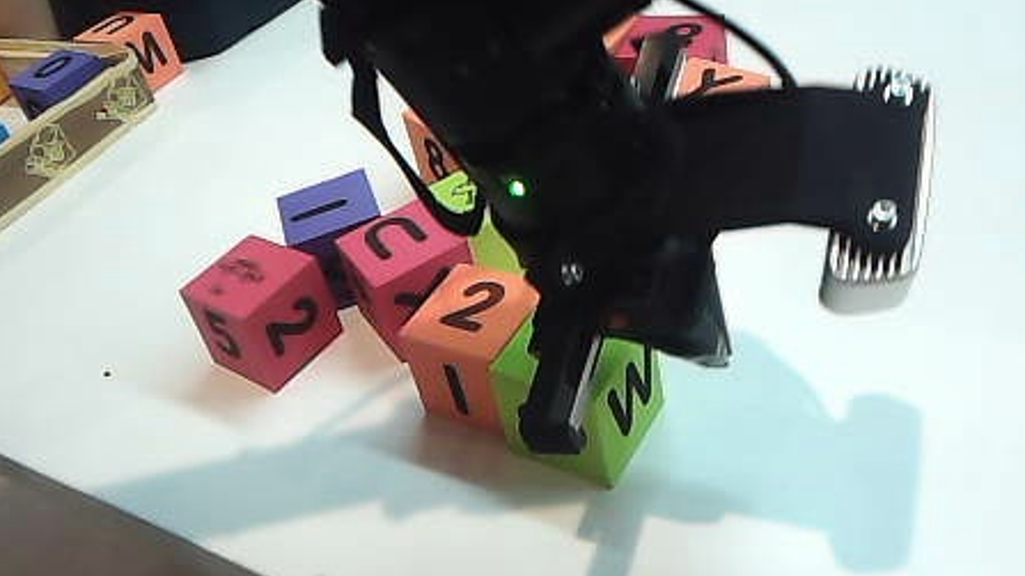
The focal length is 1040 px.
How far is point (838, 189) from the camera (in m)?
0.28
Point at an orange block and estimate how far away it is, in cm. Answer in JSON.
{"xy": [468, 320], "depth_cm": 44.5}
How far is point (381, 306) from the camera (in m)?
0.49
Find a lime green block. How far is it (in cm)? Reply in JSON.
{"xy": [627, 395], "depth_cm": 41.2}
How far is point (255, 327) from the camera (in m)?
0.49
